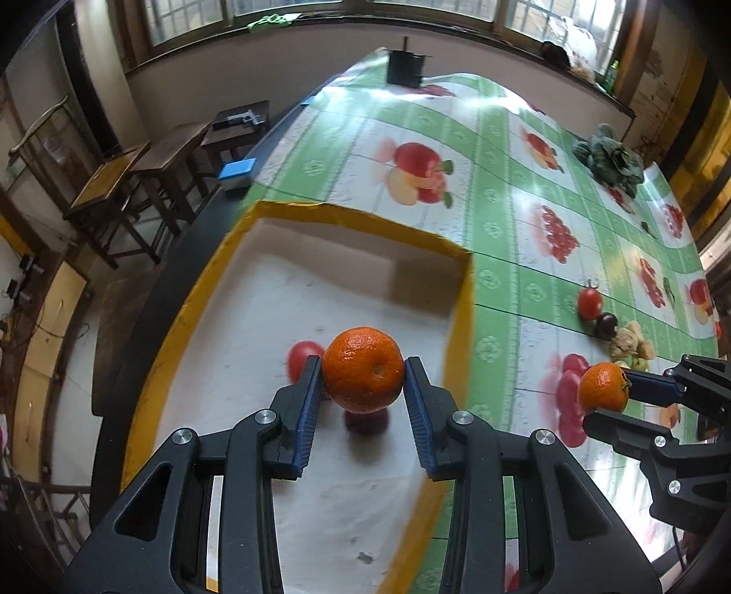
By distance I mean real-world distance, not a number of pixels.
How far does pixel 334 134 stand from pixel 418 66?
208 millimetres

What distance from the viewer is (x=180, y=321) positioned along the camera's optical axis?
6.56 inches

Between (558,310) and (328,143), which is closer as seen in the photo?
(558,310)

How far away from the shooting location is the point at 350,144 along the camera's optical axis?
0.915 ft

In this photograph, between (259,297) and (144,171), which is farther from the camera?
(144,171)

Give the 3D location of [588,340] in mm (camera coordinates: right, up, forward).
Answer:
(231, -43, 217)

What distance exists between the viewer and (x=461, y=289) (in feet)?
0.660

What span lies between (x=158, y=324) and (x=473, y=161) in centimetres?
39.5

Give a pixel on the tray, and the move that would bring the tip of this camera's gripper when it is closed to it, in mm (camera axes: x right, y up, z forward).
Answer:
(462, 329), offset (68, 13, 52)

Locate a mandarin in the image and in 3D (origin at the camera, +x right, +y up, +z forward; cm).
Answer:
(362, 375), at (0.0, -2.9, 10.3)

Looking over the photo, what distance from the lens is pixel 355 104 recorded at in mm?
300

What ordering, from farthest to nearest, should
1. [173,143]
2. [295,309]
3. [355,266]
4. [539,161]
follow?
[173,143]
[539,161]
[355,266]
[295,309]

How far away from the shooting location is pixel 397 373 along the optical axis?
0.110m

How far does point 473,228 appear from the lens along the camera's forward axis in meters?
0.277

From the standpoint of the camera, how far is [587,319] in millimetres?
226

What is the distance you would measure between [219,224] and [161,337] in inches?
5.13

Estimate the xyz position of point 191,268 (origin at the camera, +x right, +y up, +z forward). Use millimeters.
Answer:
(-166, 29, 237)

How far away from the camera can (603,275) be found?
255mm

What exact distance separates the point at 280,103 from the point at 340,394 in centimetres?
153.6
